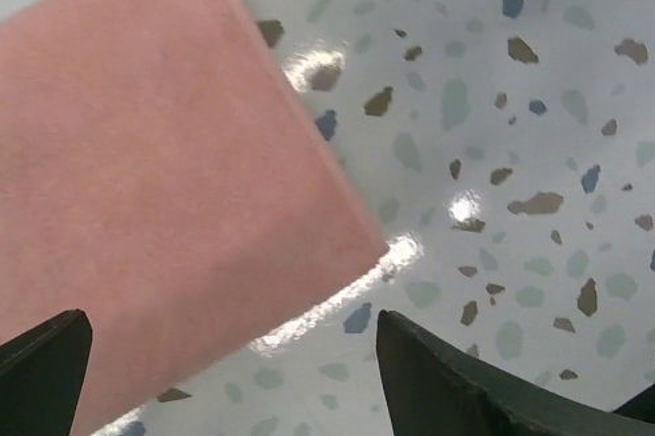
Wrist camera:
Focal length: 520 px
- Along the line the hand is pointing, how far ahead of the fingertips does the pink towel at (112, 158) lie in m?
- 0.124 m in the pointing direction.
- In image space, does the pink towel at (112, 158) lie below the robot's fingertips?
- No.
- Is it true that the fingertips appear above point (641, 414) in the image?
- Yes.
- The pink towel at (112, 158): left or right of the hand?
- Pretty sure it's left.
